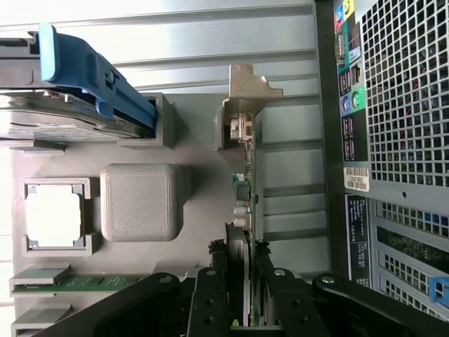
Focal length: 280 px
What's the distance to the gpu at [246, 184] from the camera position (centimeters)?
16.2 centimeters

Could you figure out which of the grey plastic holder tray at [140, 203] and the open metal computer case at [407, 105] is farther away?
The open metal computer case

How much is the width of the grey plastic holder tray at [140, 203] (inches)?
1.2 inches

